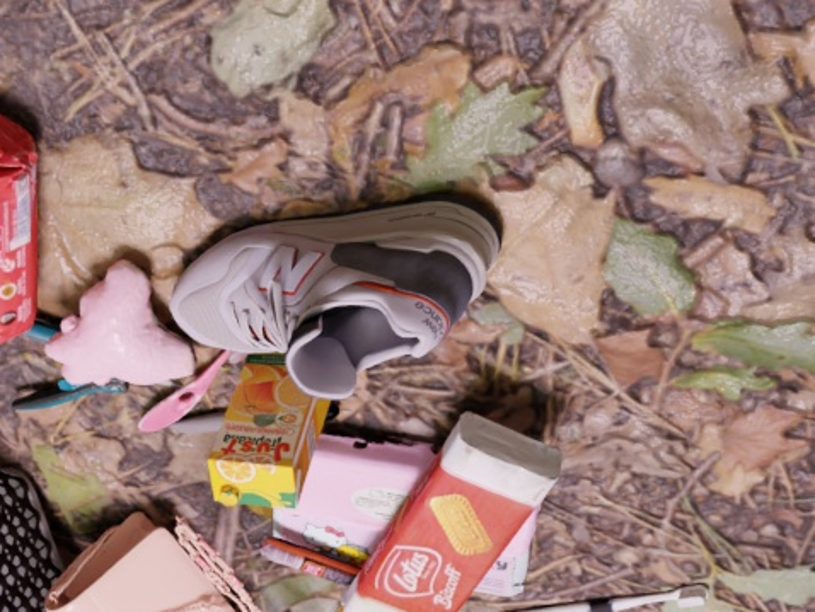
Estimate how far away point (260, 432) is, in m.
1.065
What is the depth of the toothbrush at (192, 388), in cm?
114.8
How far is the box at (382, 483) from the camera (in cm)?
117.9
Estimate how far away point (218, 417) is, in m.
1.154
